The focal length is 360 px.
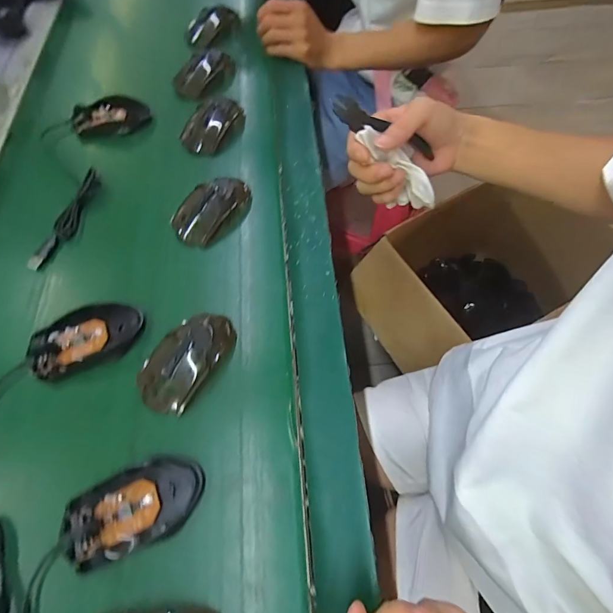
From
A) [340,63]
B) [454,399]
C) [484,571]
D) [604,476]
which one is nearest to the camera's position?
[604,476]

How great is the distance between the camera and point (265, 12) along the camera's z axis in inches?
22.13

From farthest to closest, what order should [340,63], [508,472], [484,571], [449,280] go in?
[449,280]
[340,63]
[484,571]
[508,472]

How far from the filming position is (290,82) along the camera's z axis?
58.2 centimetres

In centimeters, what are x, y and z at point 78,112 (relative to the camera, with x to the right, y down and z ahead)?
(-32.5, -27.5, 51.3)

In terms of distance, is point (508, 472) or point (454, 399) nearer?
point (508, 472)

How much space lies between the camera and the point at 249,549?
288 millimetres

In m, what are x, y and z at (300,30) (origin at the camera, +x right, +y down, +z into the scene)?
(-0.009, -0.429, 0.566)

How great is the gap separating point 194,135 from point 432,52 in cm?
42.0

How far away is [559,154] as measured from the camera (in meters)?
0.363

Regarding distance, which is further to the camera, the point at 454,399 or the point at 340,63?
the point at 340,63

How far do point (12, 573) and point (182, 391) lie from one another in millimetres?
194

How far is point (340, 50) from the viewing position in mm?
611

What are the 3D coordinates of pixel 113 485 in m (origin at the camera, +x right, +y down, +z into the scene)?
(-0.165, 0.154, 0.300)

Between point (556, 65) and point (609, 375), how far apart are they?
2.330 meters

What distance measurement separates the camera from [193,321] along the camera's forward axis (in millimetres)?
363

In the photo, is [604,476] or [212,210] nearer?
[604,476]

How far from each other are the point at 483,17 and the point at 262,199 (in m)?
0.429

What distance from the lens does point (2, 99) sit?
54.6 cm

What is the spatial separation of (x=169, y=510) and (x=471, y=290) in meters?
1.127

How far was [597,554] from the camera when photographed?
30.8cm

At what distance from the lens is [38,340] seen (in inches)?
14.02

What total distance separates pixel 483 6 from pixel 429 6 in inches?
3.01
